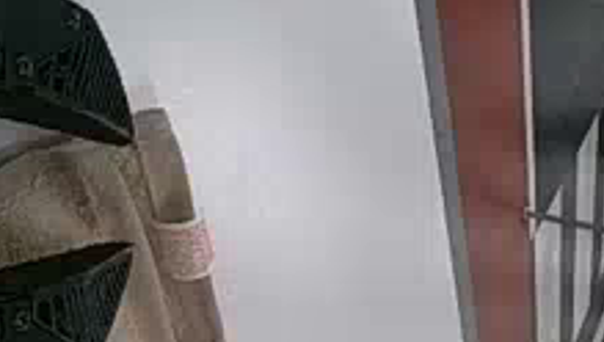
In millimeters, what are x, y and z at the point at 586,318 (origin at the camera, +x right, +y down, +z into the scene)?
(2859, 1485, 5771)

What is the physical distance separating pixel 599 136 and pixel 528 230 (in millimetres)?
1777

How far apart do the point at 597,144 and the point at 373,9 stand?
16.691 ft

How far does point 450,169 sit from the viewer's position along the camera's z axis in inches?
97.09

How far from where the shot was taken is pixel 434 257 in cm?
46.8

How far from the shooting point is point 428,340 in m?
0.500

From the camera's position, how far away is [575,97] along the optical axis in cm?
396.9

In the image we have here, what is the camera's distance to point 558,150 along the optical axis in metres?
3.842

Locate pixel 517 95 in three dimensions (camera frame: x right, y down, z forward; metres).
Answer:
(1.098, -0.384, 2.991)

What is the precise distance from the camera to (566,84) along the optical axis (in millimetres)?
3735

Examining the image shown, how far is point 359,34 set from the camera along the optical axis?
0.347 metres

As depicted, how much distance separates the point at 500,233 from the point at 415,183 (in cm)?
290.3

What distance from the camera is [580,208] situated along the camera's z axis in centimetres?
471.4

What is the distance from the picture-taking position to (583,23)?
3.818m

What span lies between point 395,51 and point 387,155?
68 mm

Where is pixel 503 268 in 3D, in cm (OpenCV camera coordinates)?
(114.4, 55.6, 330.1)
